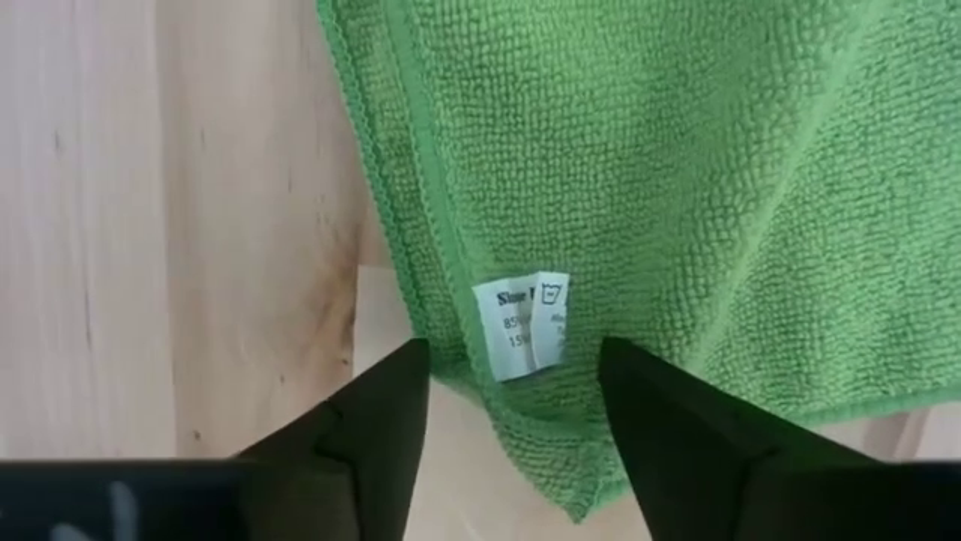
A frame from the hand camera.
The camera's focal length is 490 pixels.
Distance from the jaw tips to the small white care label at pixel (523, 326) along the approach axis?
0.9 cm.
